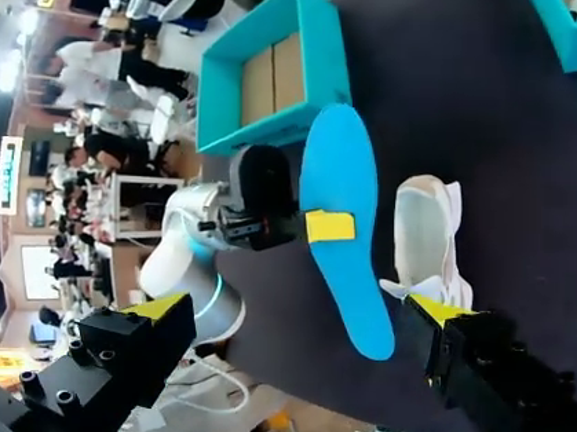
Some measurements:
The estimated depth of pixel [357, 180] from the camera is 23.3 centimetres.
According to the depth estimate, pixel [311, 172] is 27.4 centimetres from the camera.
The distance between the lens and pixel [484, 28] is 32.8 centimetres.
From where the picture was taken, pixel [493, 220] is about 36.1 centimetres away.
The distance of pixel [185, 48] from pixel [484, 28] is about 345.6 centimetres.
